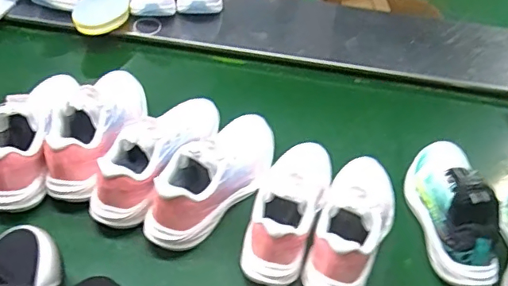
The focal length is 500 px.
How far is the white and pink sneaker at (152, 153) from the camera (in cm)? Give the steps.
Opposite edges: (201, 97), (97, 221)
Actual size across the view ≈ 23.4 cm
Apparent size = √((201 − 97)² + (221 − 97)²) = 162 px
Depth = focal length × actual size / apparent size = 500 × 23.4 / 162 = 72.2 cm
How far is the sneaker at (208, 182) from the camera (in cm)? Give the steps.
Opposite edges: (145, 237), (266, 122)
Actual size across the view ≈ 23.6 cm
Apparent size = √((266 − 145)² + (237 − 122)²) = 167 px
Depth = focal length × actual size / apparent size = 500 × 23.6 / 167 = 70.7 cm
